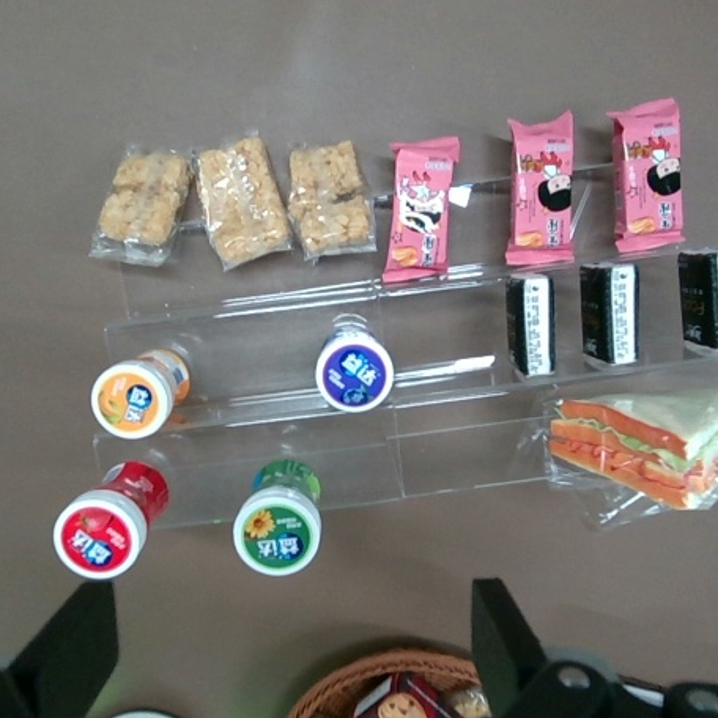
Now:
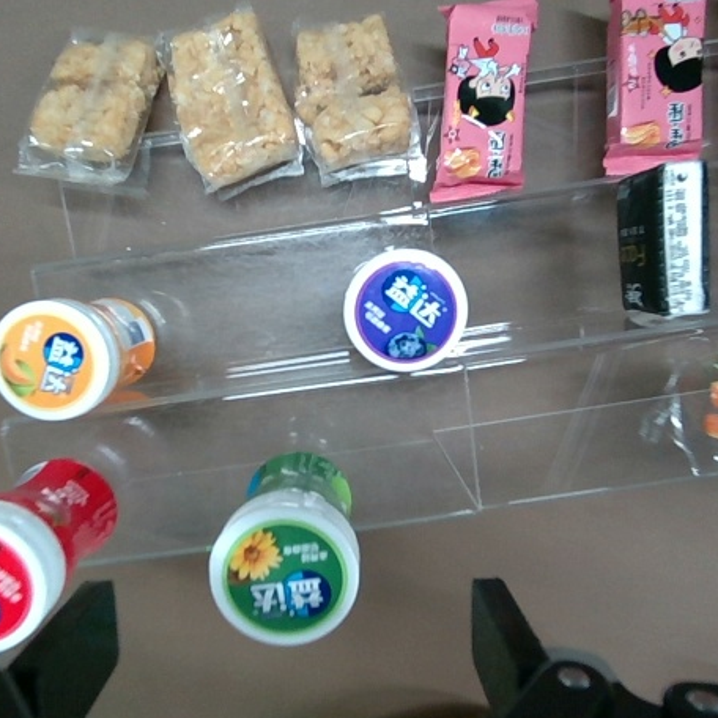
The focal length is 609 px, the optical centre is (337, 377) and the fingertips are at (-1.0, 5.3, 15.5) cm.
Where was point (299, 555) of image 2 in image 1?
[285, 524]
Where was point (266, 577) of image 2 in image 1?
[266, 536]
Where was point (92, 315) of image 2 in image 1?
[156, 372]
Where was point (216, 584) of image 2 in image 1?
[237, 540]
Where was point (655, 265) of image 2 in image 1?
[520, 342]
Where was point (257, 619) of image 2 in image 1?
[260, 560]
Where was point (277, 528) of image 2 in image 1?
[273, 509]
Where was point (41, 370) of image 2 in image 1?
[125, 407]
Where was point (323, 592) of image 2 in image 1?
[298, 545]
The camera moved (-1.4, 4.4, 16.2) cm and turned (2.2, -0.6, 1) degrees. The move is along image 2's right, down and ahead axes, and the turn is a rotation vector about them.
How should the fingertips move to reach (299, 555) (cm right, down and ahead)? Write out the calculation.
In image 1: (285, 524)
Lens distortion: small
Without the rotation = (285, 524) rotated by (-2.2, 0.6, -1) degrees = (294, 550)
Parallax in x = 294 - 299 = -5 px, too small to triangulate
Depth by eye ≈ 22.0 cm
Right of the camera = (x - centre x) · depth / focal length = (299 - 337) · 22.0 / 609 = -1.4 cm
Down from the camera = (y - centre y) · depth / focal length = (555 - 377) · 22.0 / 609 = 6.4 cm
From the fingertips = (right, down, depth) - fingertips = (-1.4, 6.4, 22.0) - (-1.0, 5.3, 15.5) = (-0.4, 1.1, 6.5) cm
Would the fingertips close on that exact spot? no
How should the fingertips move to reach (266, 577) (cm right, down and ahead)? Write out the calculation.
In image 1: (266, 536)
Lens distortion: small
Without the rotation = (266, 536) rotated by (-2.2, 0.6, -1) degrees = (275, 562)
Parallax in y = 562 - 577 = -15 px
Pixels from centre = 562 - 377 = 185 px
Depth = (focal length · move down - pixels from centre · move ahead) / parallax = (609 · 4.4 - 185 · 16.2) / (-15) = (2679.6 - 2997) / (-15) = -317.4 / (-15) = 21.2 cm
Right of the camera = (x - centre x) · depth / focal length = (266 - 337) · 21.2 / 609 = -2.5 cm
Down from the camera = (y - centre y) · depth / focal length = (577 - 377) · 21.2 / 609 = 7.0 cm
From the fingertips = (right, down, depth) - fingertips = (-2.5, 7.0, 21.2) - (-1.0, 5.3, 15.5) = (-1.5, 1.7, 5.7) cm
Would the fingertips close on that exact spot? no
